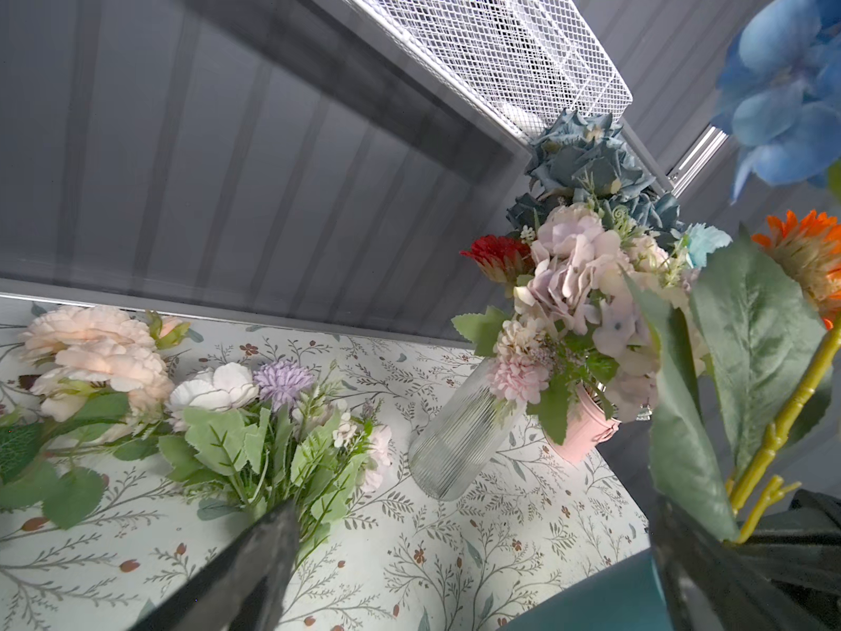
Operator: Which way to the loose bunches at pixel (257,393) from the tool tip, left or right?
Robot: left
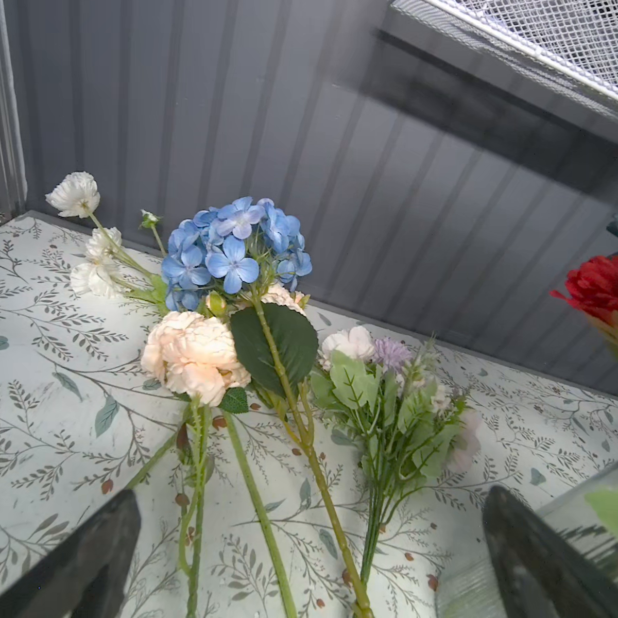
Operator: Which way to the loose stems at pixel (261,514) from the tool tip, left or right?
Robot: left
